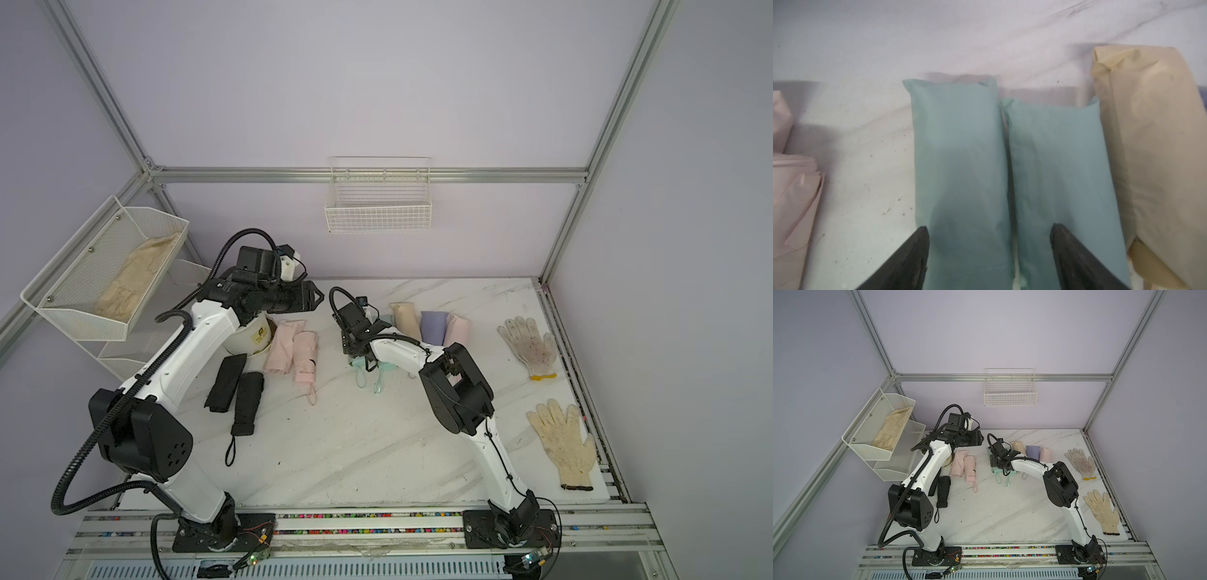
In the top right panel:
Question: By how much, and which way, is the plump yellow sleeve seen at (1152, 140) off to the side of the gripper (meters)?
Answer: 0.114 meters to the right.

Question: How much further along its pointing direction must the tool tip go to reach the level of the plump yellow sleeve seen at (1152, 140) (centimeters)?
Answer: About 4.2 centimeters.

